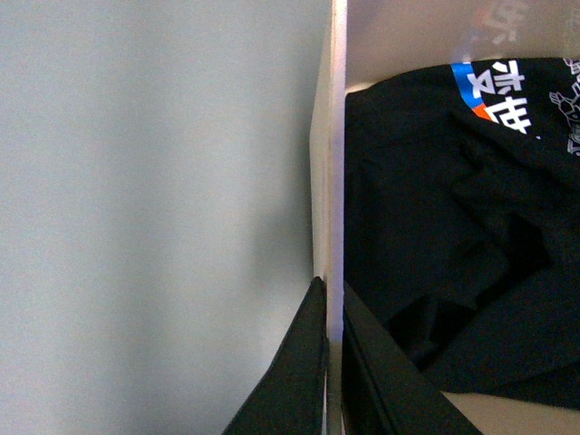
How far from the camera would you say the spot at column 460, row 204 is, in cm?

I'd say 27.2 centimetres.

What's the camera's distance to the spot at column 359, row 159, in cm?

I'd say 27.0 centimetres.

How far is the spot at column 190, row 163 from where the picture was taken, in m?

About 0.348 metres from the camera.

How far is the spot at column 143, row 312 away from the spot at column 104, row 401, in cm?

Approximately 8.9 centimetres.

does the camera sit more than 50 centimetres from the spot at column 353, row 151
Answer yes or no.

No

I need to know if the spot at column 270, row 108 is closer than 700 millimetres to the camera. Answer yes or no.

Yes

